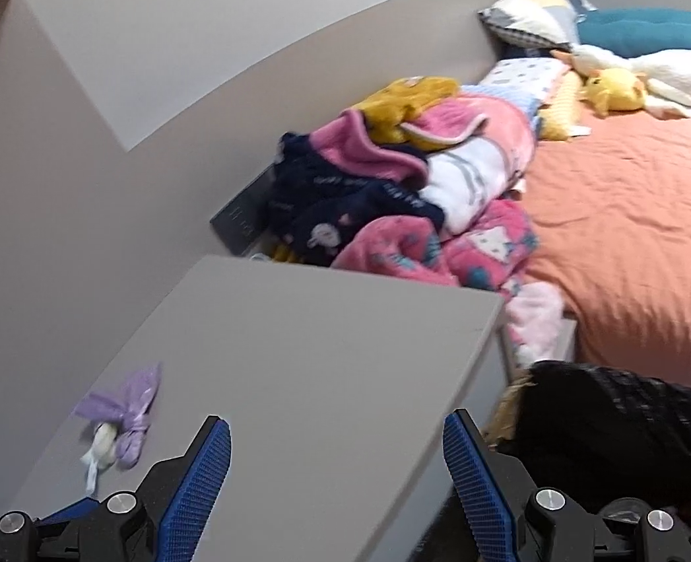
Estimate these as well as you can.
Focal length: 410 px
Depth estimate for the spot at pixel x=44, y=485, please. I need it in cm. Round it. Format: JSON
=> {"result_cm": 39}
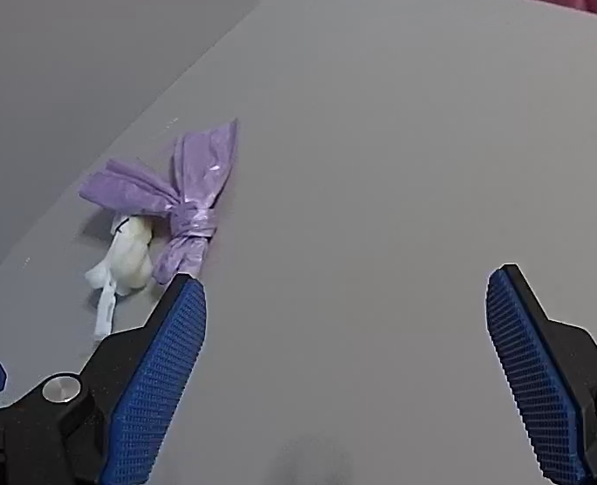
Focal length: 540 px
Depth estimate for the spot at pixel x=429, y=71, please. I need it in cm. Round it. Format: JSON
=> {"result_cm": 33}
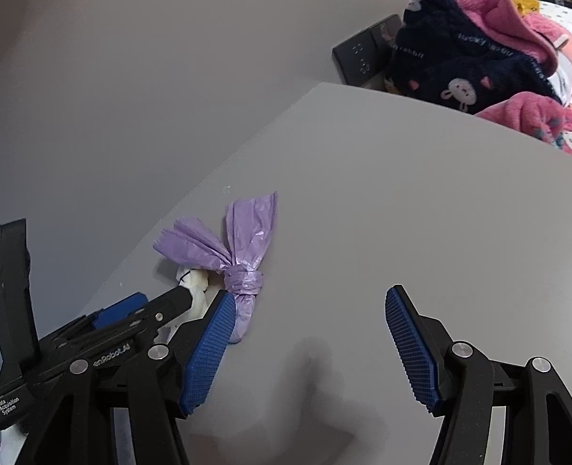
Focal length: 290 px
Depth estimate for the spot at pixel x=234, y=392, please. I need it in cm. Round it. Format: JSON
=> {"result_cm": 19}
